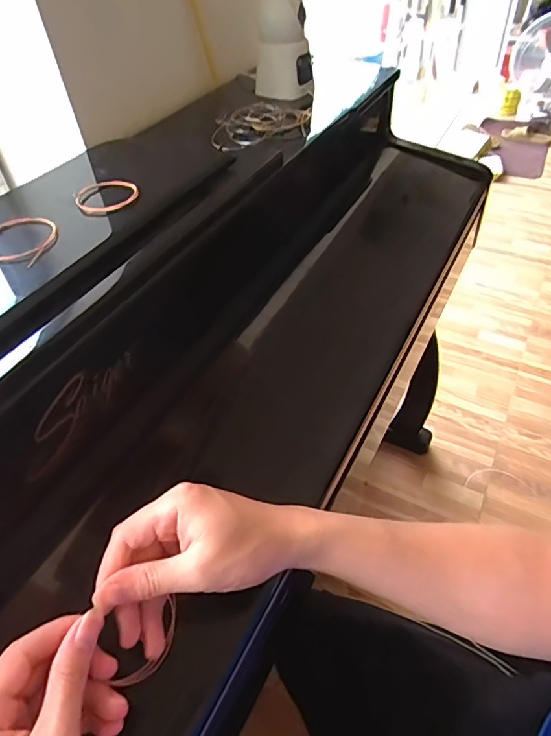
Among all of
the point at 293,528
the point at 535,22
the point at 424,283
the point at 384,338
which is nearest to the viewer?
the point at 293,528

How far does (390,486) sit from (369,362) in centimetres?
36.3

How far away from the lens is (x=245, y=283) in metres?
1.24

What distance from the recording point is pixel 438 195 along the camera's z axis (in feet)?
2.72

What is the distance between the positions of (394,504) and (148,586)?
1.02 m

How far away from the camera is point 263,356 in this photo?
1466mm

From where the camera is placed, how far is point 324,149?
84.1 centimetres

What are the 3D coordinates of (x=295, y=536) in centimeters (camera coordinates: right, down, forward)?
(1.4, 11.2, 32.9)

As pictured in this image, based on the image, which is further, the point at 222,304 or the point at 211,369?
the point at 211,369

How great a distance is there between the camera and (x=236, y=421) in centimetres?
157.0

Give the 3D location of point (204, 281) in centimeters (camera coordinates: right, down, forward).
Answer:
(-17.9, -22.1, 122.8)

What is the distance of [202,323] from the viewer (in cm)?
134.7

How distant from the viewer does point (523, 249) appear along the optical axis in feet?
5.90

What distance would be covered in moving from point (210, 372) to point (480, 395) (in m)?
0.80

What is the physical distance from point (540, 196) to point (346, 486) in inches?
60.47

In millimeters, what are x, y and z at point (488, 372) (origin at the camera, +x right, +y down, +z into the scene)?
(646, 13, 1462)

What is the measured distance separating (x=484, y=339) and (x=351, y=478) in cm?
66.7

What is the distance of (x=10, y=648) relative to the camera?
27.4 centimetres

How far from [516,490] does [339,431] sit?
54.1 cm

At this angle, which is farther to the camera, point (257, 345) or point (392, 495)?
point (257, 345)

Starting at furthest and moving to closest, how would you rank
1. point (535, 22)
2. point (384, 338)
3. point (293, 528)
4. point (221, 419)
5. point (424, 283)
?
point (535, 22)
point (221, 419)
point (384, 338)
point (424, 283)
point (293, 528)

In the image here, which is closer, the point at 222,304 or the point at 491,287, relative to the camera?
the point at 222,304

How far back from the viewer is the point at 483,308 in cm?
163.1
